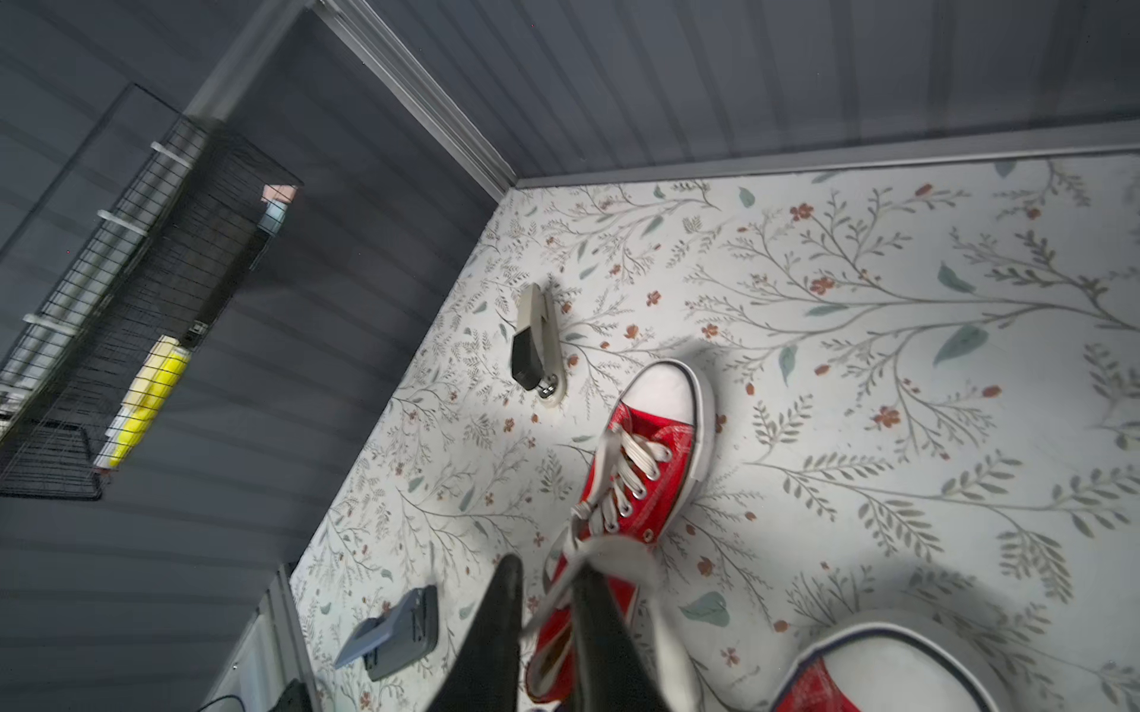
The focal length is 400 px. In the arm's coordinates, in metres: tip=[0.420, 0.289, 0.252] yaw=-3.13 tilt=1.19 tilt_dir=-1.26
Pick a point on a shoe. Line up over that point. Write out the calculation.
Shoe: pixel (655, 443)
Going straight down, the gripper lands at: (778, 629)
Offset right in the image ≈ -0.041 m
Offset up in the image ≈ 0.106 m
Image right, in the arm's axes = (cos(yaw), sin(yaw)) = (cos(-3.13), sin(-3.13)) = (-1.000, -0.012)
Image up, in the arm's axes = (-sin(yaw), cos(yaw)) = (0.012, -1.000)
Move = offset right × image right + offset up × image up = -0.041 × (-1.000, -0.012) + 0.106 × (0.012, -1.000) = (0.042, -0.106) m
New position = tip + move = (0.420, 0.289) + (0.042, -0.106) = (0.462, 0.183) m
Length of the move = √(0.042² + (-0.106)²) = 0.114 m
Already lined up (within 0.02 m)? 0.114 ≥ 0.02, so no
